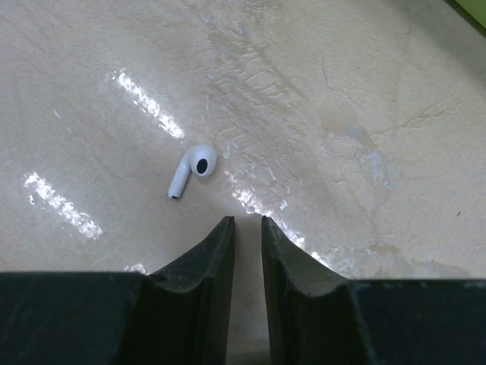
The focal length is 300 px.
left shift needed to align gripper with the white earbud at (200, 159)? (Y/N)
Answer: Y
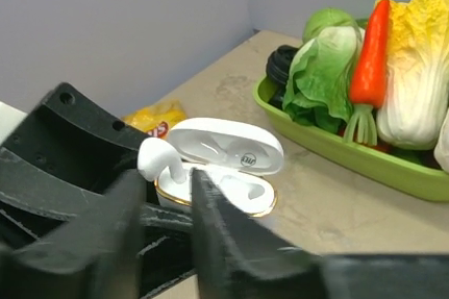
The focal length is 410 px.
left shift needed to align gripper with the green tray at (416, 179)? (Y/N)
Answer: N
